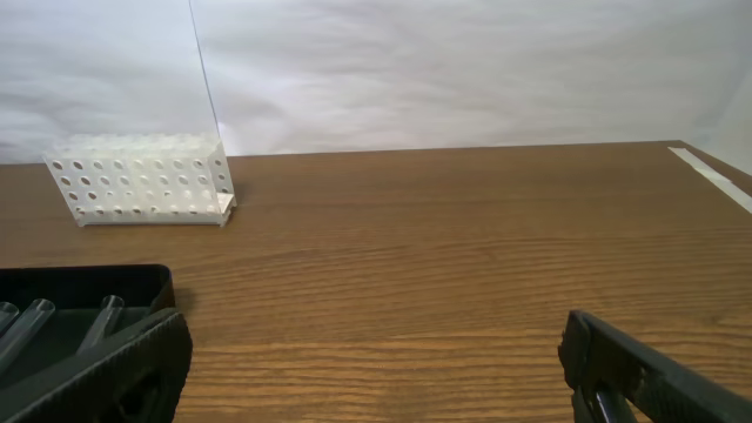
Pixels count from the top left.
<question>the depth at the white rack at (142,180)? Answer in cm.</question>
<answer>I'd say 42.6 cm.</answer>
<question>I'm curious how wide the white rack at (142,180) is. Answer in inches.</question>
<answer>About 4.0 in across.</answer>
